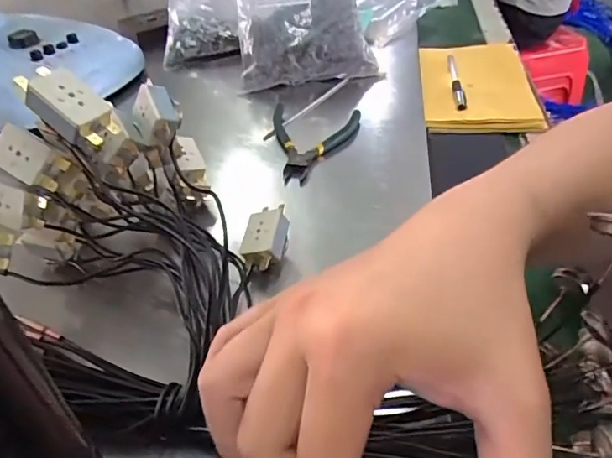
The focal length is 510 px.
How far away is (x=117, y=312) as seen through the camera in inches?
16.78

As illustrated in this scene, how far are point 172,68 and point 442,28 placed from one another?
44.7cm

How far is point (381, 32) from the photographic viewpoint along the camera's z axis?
73.3 cm

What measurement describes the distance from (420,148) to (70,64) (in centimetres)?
44.1

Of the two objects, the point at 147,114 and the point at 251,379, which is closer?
the point at 251,379

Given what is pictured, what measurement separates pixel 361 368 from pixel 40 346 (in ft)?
0.78

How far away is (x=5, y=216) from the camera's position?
327 mm

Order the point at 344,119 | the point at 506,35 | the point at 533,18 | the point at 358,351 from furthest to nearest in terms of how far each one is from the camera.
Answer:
the point at 533,18 > the point at 506,35 > the point at 344,119 > the point at 358,351

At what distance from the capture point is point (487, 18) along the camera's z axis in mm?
832

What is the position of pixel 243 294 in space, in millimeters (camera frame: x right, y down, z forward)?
(-45, 47, 366)

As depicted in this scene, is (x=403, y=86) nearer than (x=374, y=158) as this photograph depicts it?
Yes

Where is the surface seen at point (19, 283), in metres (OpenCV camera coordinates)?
(-0.224, 0.043, 0.398)

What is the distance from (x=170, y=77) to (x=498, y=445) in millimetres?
637

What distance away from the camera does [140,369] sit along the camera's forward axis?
43.6 centimetres

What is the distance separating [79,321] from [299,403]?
306 mm

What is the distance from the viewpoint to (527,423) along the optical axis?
166 millimetres

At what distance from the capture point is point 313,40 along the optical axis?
58.7cm

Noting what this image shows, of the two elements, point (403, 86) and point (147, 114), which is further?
point (403, 86)

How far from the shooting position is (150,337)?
437 mm

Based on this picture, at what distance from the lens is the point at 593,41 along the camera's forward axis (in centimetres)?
229.0

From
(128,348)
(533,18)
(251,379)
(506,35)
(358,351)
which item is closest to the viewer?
(358,351)

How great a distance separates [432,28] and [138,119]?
62.8 centimetres

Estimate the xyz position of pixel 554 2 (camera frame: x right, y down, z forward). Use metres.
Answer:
(0.666, -0.606, 1.348)
